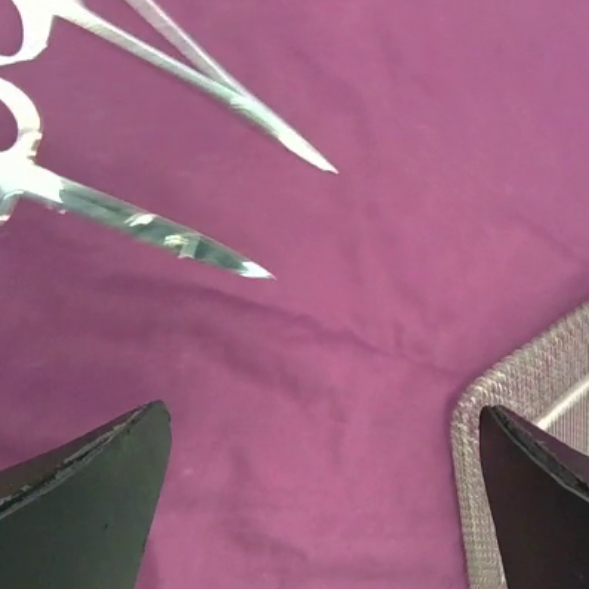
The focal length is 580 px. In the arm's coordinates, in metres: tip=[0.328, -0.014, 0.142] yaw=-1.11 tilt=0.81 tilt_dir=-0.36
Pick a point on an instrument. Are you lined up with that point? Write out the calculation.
Instrument: pixel (12, 178)
Spot straight below the gripper: (155, 302)
Gap right in the picture ≈ -0.045 m
Gap up in the picture ≈ 0.053 m
Picture right, in the arm's axes = (cos(yaw), sin(yaw)) = (cos(-1.11), sin(-1.11)) = (0.445, -0.896)
Picture up, in the arm's axes = (-sin(yaw), cos(yaw)) = (0.896, 0.445)
Move = gap right × picture right + gap up × picture up = -0.045 × (0.445, -0.896) + 0.053 × (0.896, 0.445) = (0.027, 0.064) m
New position = tip + move = (0.328, -0.014) + (0.027, 0.064) = (0.355, 0.050) m
Distance to move = √(0.027² + 0.064²) = 0.069 m
Lined up (within 0.02 m)? 0.069 ≥ 0.02, so no
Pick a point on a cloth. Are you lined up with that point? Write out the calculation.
Cloth: pixel (521, 138)
Spot straight below the gripper: (155, 302)
Gap right in the picture ≈ 0.229 m
Gap up in the picture ≈ 0.064 m
Picture right, in the arm's axes = (cos(yaw), sin(yaw)) = (cos(-1.11), sin(-1.11)) = (0.445, -0.896)
Picture up, in the arm's axes = (-sin(yaw), cos(yaw)) = (0.896, 0.445)
Move = gap right × picture right + gap up × picture up = 0.229 × (0.445, -0.896) + 0.064 × (0.896, 0.445) = (0.159, -0.177) m
New position = tip + move = (0.328, -0.014) + (0.159, -0.177) = (0.487, -0.191) m
Distance to move = √(0.159² + (-0.177)²) = 0.238 m
Lined up (within 0.02 m)? 0.238 ≥ 0.02, so no
